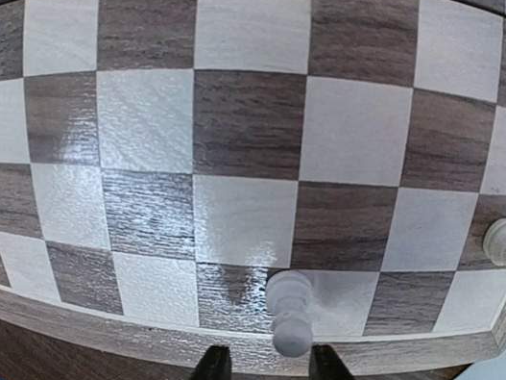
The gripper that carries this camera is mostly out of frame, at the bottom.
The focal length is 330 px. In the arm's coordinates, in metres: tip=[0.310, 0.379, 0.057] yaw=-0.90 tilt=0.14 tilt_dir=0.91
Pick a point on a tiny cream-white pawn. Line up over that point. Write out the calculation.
Tiny cream-white pawn: pixel (289, 288)
Spot straight below the gripper: (271, 324)
Gap right in the image ≈ 0.006 m
Gap up in the image ≈ 0.018 m
Image right, in the arm's axes = (cos(yaw), sin(yaw)) = (cos(-0.90), sin(-0.90)) = (0.622, -0.783)
Image up, in the arm's axes = (-sin(yaw), cos(yaw)) = (0.783, 0.622)
Move = gap right × image right + gap up × image up = 0.006 × (0.622, -0.783) + 0.018 × (0.783, 0.622) = (0.018, 0.006) m
New position = tip + move = (0.310, 0.379) + (0.018, 0.006) = (0.328, 0.385) m
Distance to move = √(0.018² + 0.006²) = 0.019 m
Lined up before moving (within 0.02 m)? 0.019 < 0.02, so yes
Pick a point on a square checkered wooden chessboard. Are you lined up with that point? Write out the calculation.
Square checkered wooden chessboard: pixel (171, 139)
Spot straight below the gripper: (271, 324)
Gap right in the image ≈ -0.028 m
Gap up in the image ≈ 0.067 m
Image right, in the arm's axes = (cos(yaw), sin(yaw)) = (cos(-0.90), sin(-0.90)) = (0.622, -0.783)
Image up, in the arm's axes = (-sin(yaw), cos(yaw)) = (0.783, 0.622)
Move = gap right × image right + gap up × image up = -0.028 × (0.622, -0.783) + 0.067 × (0.783, 0.622) = (0.035, 0.064) m
New position = tip + move = (0.310, 0.379) + (0.035, 0.064) = (0.345, 0.443) m
Distance to move = √(0.035² + 0.064²) = 0.073 m
Lined up (within 0.02 m)? 0.073 ≥ 0.02, so no
